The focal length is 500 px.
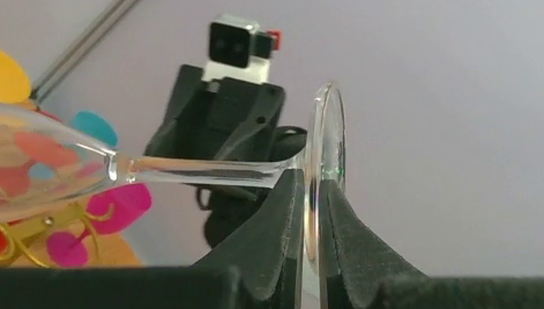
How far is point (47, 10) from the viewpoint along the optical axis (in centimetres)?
93.5

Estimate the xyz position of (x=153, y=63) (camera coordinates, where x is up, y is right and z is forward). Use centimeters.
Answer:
(18.8, -24.1, 103.0)

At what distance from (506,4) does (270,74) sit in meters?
0.433

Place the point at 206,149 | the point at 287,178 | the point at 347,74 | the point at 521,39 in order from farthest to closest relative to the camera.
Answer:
the point at 347,74
the point at 521,39
the point at 206,149
the point at 287,178

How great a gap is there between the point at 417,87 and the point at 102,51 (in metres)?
0.657

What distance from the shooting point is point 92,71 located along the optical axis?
107.9 cm

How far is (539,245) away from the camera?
31.45 inches

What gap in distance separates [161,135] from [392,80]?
1.892 feet

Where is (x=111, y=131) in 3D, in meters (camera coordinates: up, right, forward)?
(0.042, -0.277, 0.890)

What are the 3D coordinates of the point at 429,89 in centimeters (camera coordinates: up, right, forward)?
(11.2, 27.3, 84.1)

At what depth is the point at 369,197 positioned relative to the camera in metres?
0.893

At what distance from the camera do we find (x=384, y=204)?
34.81 inches

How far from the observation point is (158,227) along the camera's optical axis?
3.467ft

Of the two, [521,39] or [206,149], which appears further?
[521,39]

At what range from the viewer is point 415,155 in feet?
2.816

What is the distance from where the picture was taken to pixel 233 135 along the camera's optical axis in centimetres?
38.9

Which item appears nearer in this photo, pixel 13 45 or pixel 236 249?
pixel 236 249

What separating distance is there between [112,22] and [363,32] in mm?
523

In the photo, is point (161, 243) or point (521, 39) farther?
point (161, 243)

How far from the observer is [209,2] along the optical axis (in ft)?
3.194

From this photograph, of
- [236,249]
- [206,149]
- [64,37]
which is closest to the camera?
[236,249]

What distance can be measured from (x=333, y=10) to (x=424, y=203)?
37.9 centimetres

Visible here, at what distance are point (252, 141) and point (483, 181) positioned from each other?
0.554 meters
